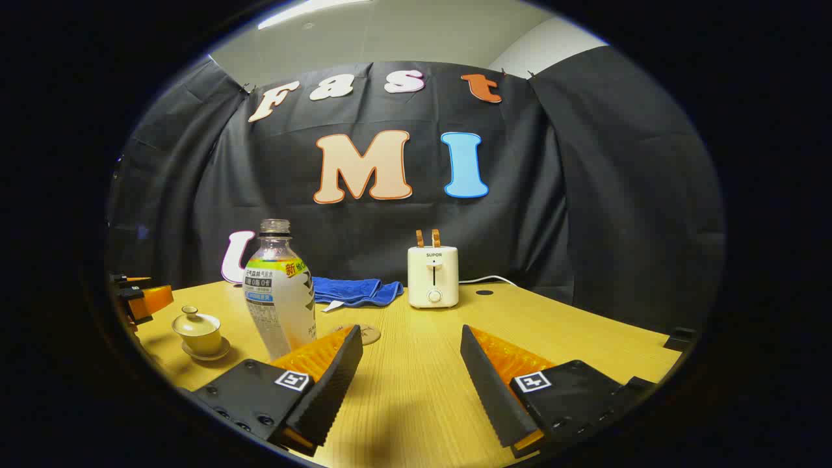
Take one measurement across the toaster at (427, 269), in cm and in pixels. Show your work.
True span ≈ 13.4 cm
Edges: (407, 269), (458, 269)
Span in pixels = 458 - 407 = 51 px
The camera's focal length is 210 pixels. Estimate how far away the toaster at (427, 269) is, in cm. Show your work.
Depth = focal length · true span / span in pixels = 210 · 13.4 / 51 = 55.2 cm
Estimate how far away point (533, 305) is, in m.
0.479
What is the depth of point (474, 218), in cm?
79.3
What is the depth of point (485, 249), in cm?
79.6
